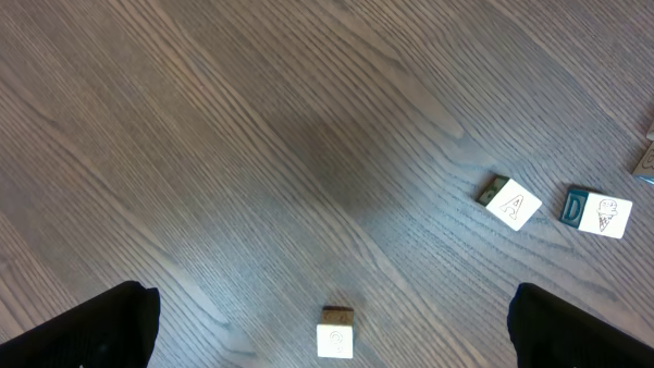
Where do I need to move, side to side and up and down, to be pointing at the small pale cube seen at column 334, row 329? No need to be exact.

The move is 1 cm to the right and 18 cm down.

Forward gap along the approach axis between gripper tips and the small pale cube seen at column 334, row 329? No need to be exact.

Approx. 14 cm.

